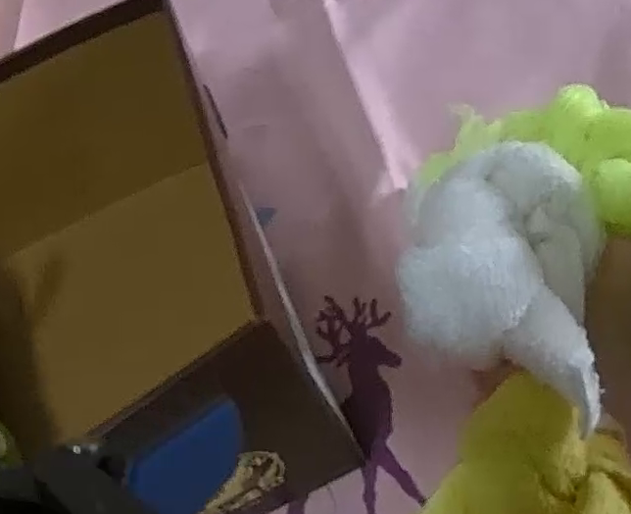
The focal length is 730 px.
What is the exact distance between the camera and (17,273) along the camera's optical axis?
0.380m

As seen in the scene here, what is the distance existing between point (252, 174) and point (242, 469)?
190 mm

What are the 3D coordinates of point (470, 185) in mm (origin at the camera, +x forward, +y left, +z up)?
(260, -56, 26)

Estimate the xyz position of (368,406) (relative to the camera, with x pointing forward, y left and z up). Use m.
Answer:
(0.286, -0.020, -0.059)

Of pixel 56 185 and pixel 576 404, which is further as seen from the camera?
pixel 56 185

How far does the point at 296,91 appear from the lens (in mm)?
410

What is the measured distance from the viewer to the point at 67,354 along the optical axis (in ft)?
1.119

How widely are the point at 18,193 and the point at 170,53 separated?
113 mm

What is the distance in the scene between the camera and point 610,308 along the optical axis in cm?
27.7

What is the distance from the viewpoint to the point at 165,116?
0.359 metres

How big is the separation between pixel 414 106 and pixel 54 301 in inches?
8.47

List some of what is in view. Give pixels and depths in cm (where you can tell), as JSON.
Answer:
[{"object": "neon green knot", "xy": [613, 163], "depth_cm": 24.9}, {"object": "brown cardboard box", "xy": [221, 202]}, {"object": "white towel", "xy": [496, 261], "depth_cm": 24.6}, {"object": "yellow cloth", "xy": [545, 496], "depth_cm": 21.9}]

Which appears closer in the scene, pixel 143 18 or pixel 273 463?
pixel 273 463

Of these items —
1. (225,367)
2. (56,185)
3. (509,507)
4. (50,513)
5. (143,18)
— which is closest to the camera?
(50,513)

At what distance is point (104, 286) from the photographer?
35.9 centimetres

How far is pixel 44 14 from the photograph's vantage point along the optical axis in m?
0.543

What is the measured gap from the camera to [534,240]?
25.9 cm

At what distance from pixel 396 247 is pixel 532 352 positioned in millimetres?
106
